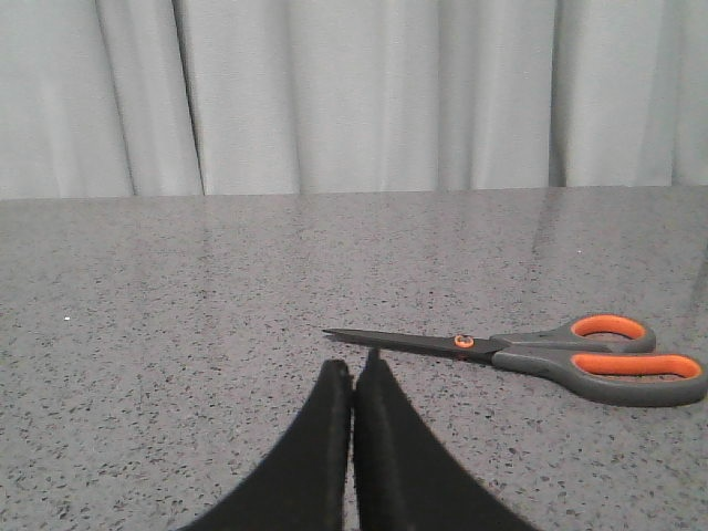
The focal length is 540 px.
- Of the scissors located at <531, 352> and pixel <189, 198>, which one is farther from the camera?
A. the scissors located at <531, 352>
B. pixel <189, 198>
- B
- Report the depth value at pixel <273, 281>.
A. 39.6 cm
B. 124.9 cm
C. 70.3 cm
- A
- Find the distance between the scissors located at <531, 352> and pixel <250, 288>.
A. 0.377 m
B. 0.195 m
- B
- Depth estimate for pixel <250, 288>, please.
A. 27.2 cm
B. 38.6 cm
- B
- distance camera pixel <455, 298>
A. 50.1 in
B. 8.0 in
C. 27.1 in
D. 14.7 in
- D
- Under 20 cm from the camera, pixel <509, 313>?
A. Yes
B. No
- B
